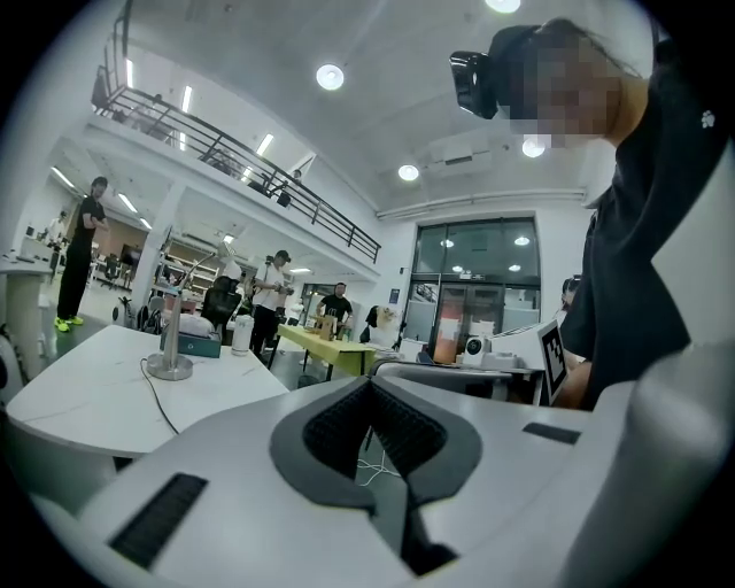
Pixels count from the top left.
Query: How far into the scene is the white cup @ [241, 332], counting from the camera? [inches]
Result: 26.4 in
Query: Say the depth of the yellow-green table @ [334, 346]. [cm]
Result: 164.6 cm
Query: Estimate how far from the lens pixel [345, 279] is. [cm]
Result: 633.0 cm
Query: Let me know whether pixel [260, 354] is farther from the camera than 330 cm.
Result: No
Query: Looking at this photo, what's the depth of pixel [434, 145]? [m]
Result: 3.265 m
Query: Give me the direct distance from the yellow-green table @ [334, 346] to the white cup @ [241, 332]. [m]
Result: 1.061 m
